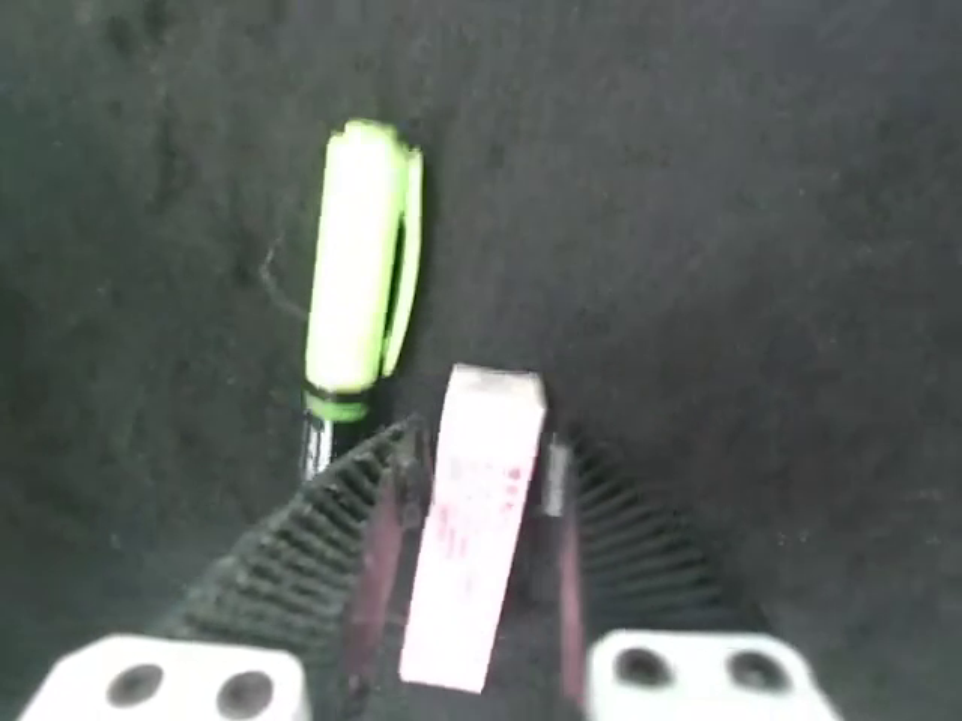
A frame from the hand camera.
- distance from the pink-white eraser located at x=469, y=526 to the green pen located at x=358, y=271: 5 centimeters
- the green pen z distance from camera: 11 centimeters
